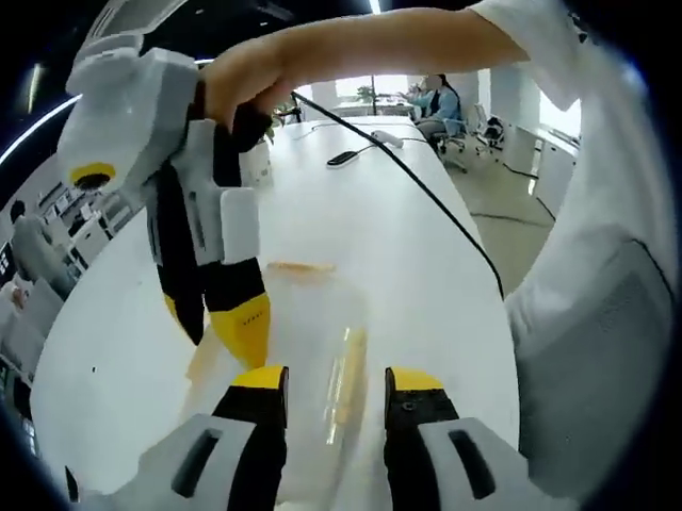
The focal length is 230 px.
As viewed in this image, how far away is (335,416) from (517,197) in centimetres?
263.5

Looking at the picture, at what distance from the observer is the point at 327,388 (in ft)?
0.592

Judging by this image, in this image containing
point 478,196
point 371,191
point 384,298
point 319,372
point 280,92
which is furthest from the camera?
point 478,196

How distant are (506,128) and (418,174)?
112.66 inches

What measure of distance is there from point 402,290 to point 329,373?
0.123 meters

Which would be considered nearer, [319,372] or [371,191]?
[319,372]

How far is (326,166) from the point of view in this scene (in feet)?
1.941

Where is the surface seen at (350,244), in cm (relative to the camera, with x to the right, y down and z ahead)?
(1.9, -2.8, 32.4)

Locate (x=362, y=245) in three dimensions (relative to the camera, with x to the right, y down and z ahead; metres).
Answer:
(0.037, -0.026, 0.318)

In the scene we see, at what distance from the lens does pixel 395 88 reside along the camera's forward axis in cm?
257.3

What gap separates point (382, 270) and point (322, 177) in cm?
35.3

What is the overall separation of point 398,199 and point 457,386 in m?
0.337

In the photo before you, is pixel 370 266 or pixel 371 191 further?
pixel 371 191

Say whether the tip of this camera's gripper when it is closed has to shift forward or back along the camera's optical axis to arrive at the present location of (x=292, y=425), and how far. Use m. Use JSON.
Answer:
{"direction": "forward", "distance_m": 0.032}

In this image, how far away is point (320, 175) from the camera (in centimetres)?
54.4

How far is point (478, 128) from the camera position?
2492 millimetres

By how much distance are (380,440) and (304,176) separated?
574mm

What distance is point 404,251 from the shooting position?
11.73 inches

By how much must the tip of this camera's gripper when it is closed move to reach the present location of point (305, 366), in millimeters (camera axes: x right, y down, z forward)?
(-27, 48, 74)

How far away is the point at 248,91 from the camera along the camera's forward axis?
91 mm

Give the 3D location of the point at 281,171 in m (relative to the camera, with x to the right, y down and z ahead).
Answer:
(-0.162, -0.271, 0.613)

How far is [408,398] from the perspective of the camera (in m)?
0.074

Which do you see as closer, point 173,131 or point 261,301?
point 173,131

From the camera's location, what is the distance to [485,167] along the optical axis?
2329 mm

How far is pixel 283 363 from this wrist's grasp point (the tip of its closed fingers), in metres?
0.104

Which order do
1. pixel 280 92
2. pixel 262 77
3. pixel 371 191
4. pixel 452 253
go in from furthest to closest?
pixel 371 191, pixel 452 253, pixel 280 92, pixel 262 77

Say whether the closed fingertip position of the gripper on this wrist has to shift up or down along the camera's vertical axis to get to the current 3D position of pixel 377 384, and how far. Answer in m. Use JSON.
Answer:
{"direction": "down", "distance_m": 0.056}
